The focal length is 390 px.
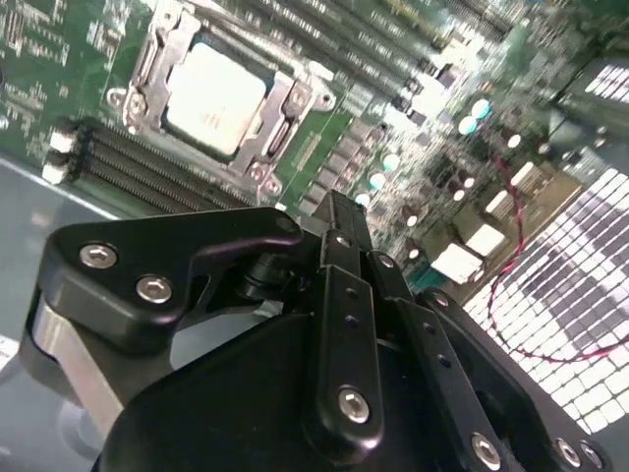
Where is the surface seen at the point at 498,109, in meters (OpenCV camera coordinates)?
(0.094, -0.063, 0.196)

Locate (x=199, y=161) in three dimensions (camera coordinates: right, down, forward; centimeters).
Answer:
(-6.4, -4.0, 21.6)

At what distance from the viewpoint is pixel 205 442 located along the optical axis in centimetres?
5.4

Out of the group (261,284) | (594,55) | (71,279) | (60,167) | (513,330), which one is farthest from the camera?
(513,330)

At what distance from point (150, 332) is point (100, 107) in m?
0.185

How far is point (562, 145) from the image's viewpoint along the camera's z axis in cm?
19.5

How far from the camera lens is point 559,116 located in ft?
0.639

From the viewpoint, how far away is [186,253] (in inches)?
3.23

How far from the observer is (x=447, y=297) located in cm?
12.1

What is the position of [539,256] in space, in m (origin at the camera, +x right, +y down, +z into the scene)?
(0.131, 0.013, 0.223)

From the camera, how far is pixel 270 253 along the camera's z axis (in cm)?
10.4

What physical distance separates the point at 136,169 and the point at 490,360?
0.203 m

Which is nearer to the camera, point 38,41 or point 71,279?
point 71,279

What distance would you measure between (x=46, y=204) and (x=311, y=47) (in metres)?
0.165

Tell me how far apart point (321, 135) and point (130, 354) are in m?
0.162

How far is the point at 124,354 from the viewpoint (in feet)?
0.222

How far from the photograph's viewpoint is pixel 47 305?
0.225ft

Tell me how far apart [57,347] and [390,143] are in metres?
0.177

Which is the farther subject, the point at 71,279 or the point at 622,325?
the point at 622,325

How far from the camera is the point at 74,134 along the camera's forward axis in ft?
0.656

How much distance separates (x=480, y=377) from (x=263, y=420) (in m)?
0.063

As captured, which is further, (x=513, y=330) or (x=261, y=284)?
(x=513, y=330)

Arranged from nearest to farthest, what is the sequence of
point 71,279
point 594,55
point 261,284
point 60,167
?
point 71,279 < point 261,284 < point 594,55 < point 60,167
